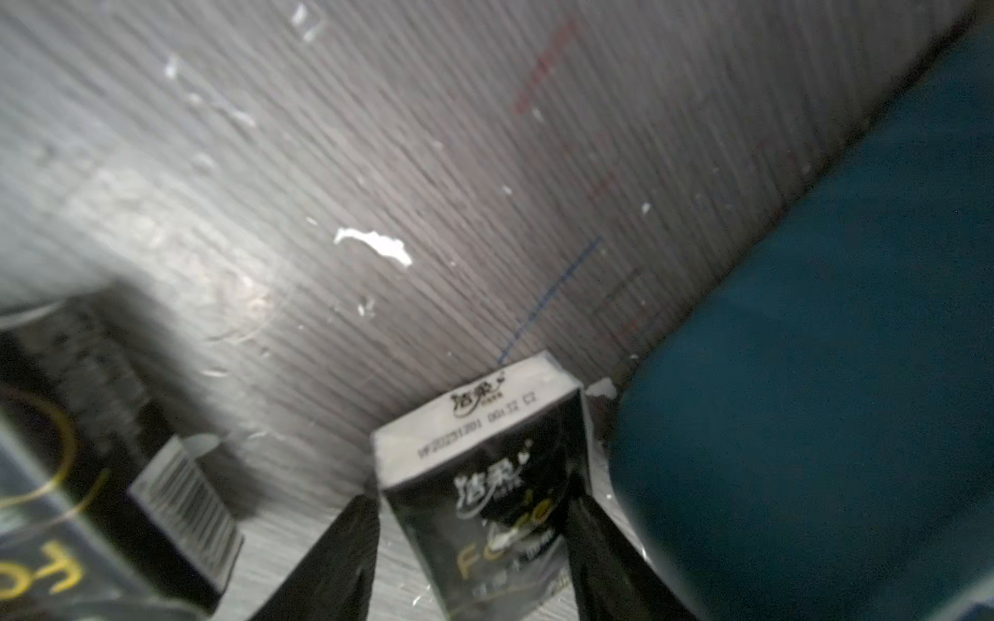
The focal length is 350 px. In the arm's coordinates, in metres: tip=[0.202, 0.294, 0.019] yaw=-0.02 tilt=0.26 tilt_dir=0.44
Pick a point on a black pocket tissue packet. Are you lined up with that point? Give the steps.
Black pocket tissue packet: pixel (483, 474)
Going straight down, the gripper lands at: (482, 511)
Error right in the picture ≈ -0.002 m
Error up in the picture ≈ 0.023 m
Picture right, in the arm's axes = (cos(yaw), sin(yaw)) = (cos(-0.02), sin(-0.02)) = (1.000, -0.020)
Picture up, in the arm's axes = (-sin(yaw), cos(yaw)) = (0.020, 1.000)
Move = error right × picture right + error up × picture up = -0.002 × (1.000, -0.020) + 0.023 × (0.020, 1.000) = (-0.002, 0.023) m
Target = tip + move = (0.202, 0.294) + (-0.002, 0.023) = (0.200, 0.317) m
Length of the move = √((-0.002)² + 0.023²) = 0.023 m
Lined up (within 0.02 m)? 0.023 ≥ 0.02, so no
